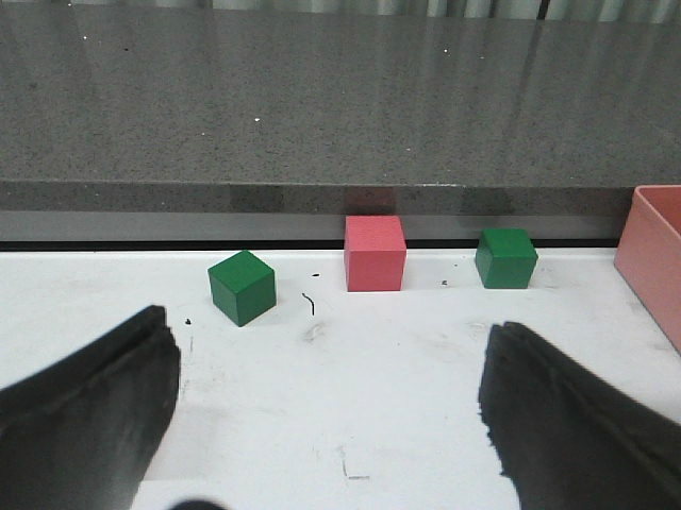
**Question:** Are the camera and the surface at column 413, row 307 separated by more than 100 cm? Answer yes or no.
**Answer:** No.

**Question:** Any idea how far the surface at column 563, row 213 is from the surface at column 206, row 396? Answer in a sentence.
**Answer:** Going straight from the surface at column 563, row 213 to the surface at column 206, row 396 covers 43.7 cm.

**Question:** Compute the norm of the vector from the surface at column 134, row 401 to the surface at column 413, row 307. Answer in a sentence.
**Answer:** The vector from the surface at column 134, row 401 to the surface at column 413, row 307 has a length of 48.2 cm.

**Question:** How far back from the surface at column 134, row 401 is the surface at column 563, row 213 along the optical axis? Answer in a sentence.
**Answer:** The difference in camera distance, the surface at column 563, row 213 minus the surface at column 134, row 401, is 51.7 cm.

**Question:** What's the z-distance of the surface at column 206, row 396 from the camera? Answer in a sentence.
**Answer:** The camera depth at the surface at column 206, row 396 is 46.3 cm.

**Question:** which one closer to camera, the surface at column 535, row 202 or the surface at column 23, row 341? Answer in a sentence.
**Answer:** Of the surface at column 23, row 341 and the surface at column 535, row 202, the one nearer the lens is the surface at column 23, row 341.

